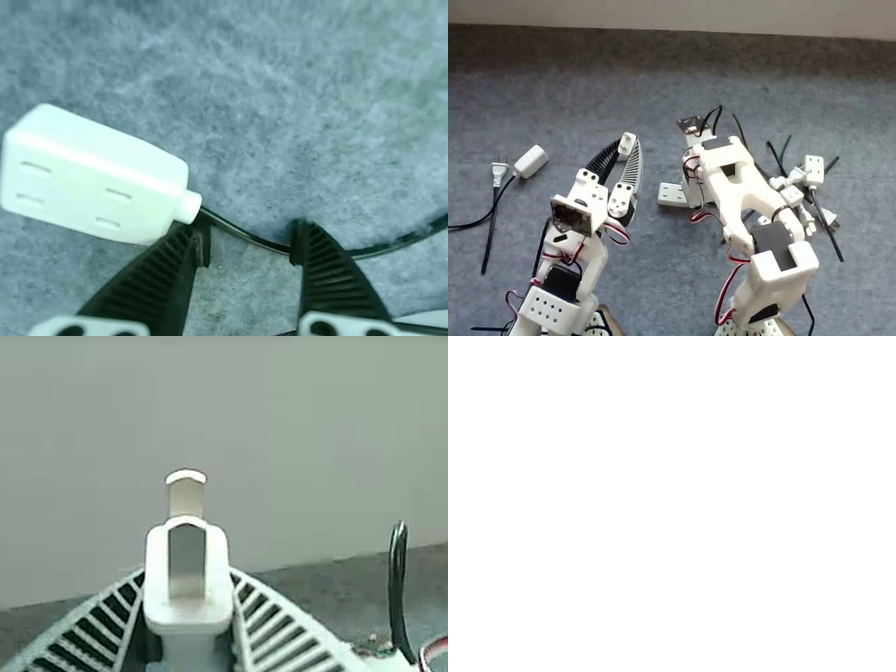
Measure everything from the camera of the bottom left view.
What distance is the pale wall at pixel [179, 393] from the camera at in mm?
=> 451
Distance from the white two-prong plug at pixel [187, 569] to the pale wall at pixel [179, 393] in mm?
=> 350
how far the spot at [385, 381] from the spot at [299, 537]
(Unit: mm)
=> 152
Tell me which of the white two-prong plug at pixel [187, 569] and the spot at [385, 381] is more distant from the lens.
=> spot at [385, 381]
